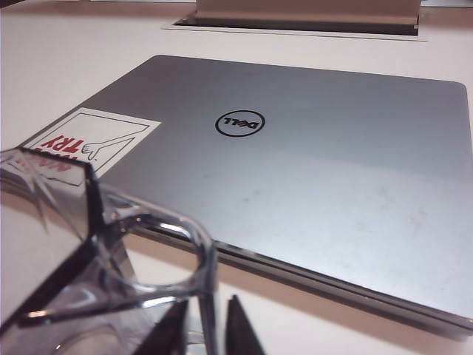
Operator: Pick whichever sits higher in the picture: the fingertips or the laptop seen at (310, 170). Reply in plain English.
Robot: The laptop seen at (310, 170) is higher in the picture.
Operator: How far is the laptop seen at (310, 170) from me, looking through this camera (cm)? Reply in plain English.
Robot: Measured from the camera, the laptop seen at (310, 170) is 21.9 centimetres away.
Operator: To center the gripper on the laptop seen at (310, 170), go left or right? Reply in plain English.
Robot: Relative to the gripper, the laptop seen at (310, 170) is on the right.
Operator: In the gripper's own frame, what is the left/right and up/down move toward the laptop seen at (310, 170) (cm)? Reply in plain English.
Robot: The sideways and vertical offset from the gripper's axis to the laptop seen at (310, 170) is 5.2 centimetres to the right and 2.9 centimetres down.
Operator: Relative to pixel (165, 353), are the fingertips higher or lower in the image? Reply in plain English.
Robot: The fingertips are higher in the image.
